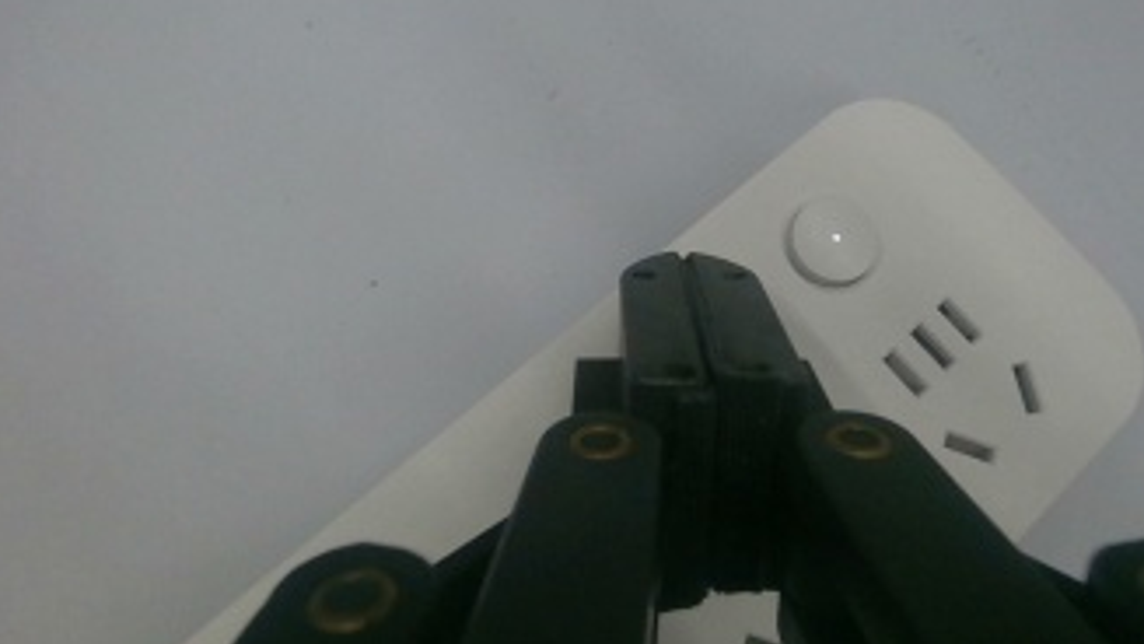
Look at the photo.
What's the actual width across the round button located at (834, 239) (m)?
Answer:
0.015 m
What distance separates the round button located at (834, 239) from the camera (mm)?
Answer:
126 mm
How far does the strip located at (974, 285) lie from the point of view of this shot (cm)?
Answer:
12.7 cm
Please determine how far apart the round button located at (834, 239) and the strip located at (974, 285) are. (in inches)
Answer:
1.0 in
